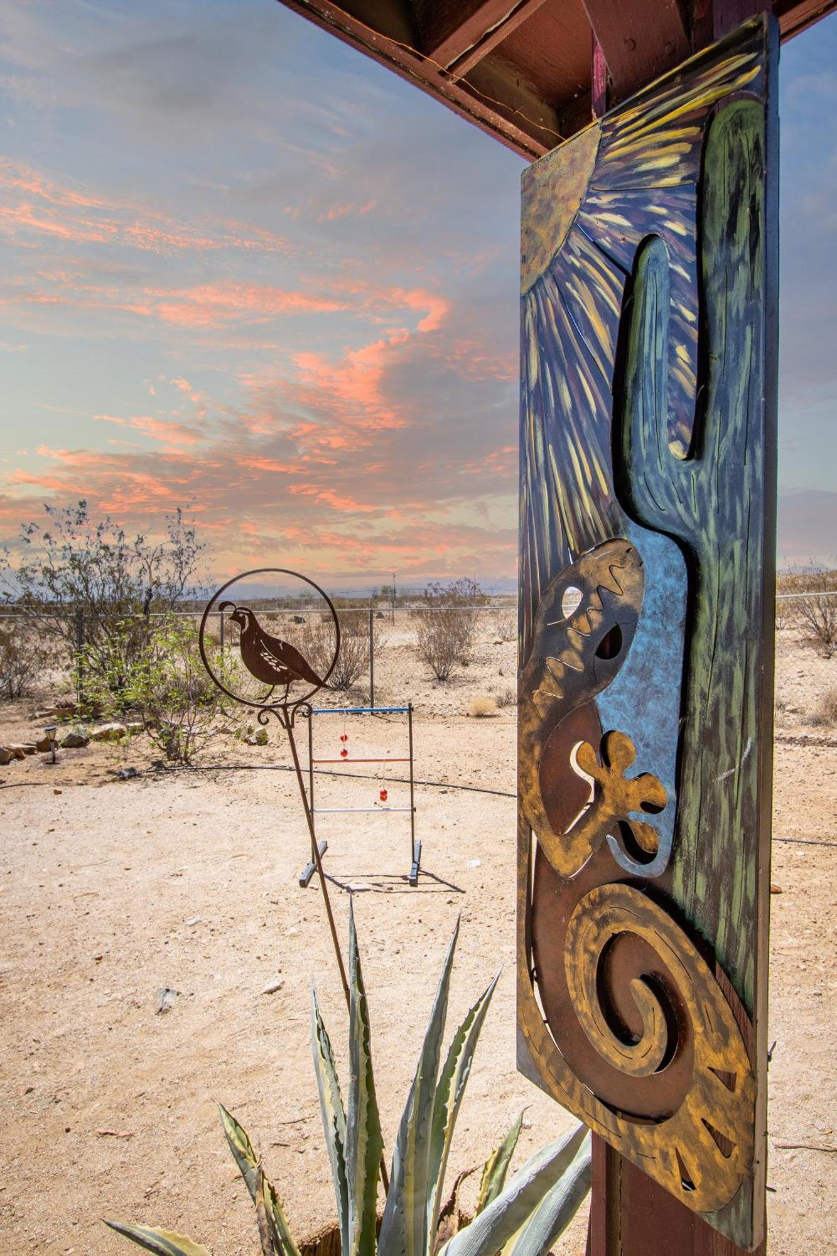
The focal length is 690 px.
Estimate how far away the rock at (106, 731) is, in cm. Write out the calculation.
Endpoints: (90, 733), (127, 730)
True size: about 34.7 cm
Size in pixels = sqrt((127 - 90)^2 + (733 - 730)^2) = 37 px
Depth = focal length * true size / size in pixels = 690 * 34.7 / 37 = 647.1 cm
